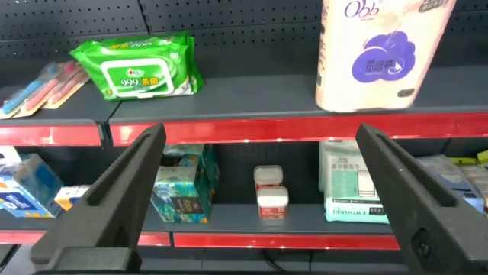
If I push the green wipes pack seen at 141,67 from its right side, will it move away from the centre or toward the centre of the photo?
away from the centre

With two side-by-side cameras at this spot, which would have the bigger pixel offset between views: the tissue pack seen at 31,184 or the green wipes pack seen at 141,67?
the green wipes pack

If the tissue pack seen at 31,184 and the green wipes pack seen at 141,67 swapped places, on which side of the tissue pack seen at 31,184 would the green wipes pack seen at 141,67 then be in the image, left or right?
left

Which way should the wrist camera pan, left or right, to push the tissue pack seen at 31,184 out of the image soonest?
right

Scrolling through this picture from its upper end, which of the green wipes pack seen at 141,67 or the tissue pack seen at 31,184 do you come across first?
the green wipes pack

